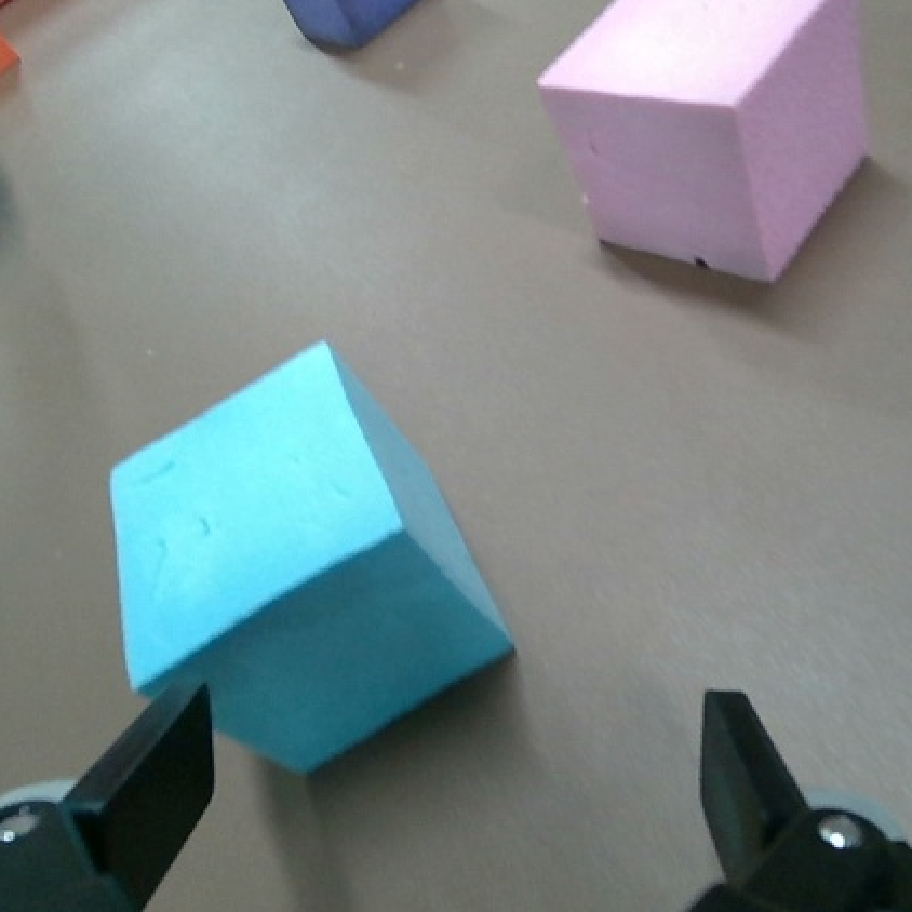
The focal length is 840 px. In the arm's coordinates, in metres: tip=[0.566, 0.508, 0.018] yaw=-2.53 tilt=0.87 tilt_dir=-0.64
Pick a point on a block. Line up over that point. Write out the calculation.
Block: pixel (703, 106)
Spot straight below the gripper: (517, 751)
Offset right in the picture ≈ 0.073 m
Offset up in the picture ≈ 0.125 m
Picture right, in the arm's axes = (cos(yaw), sin(yaw)) = (cos(-2.53), sin(-2.53)) = (-0.819, -0.574)
Picture up, in the arm's axes = (-sin(yaw), cos(yaw)) = (0.574, -0.819)
Move = offset right * picture right + offset up * picture up = 0.073 * (-0.819, -0.574) + 0.125 * (0.574, -0.819) = (0.012, -0.144) m
New position = tip + move = (0.566, 0.508) + (0.012, -0.144) = (0.578, 0.364) m
Length of the move = sqrt(0.012^2 + (-0.144)^2) = 0.144 m
Lined up before moving (within 0.02 m)? 0.144 >= 0.02, so no
